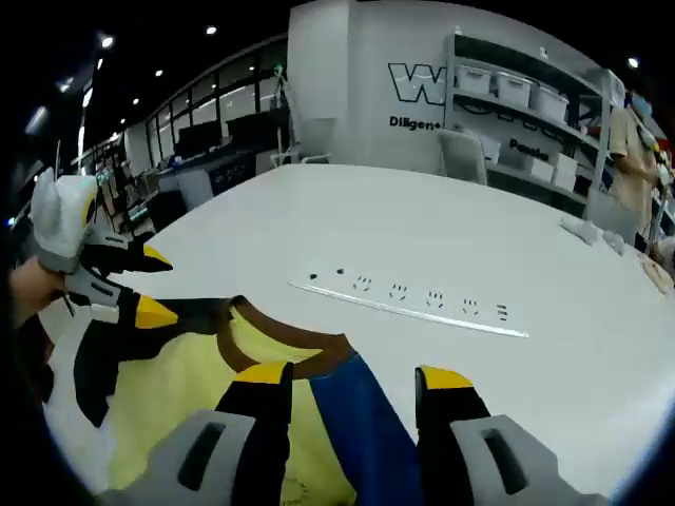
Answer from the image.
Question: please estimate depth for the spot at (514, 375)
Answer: 14.7 cm.

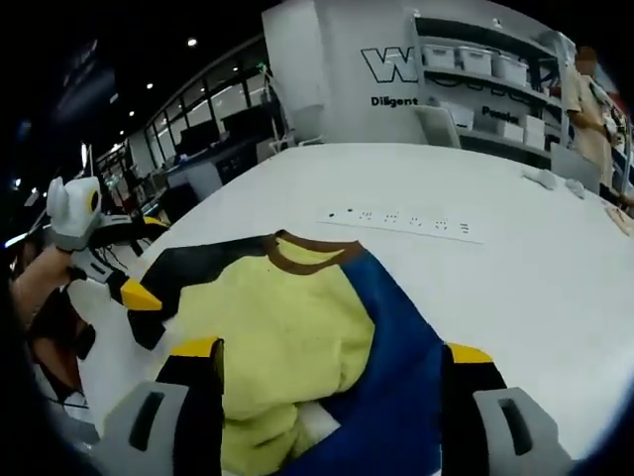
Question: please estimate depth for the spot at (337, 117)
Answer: 214.6 cm.

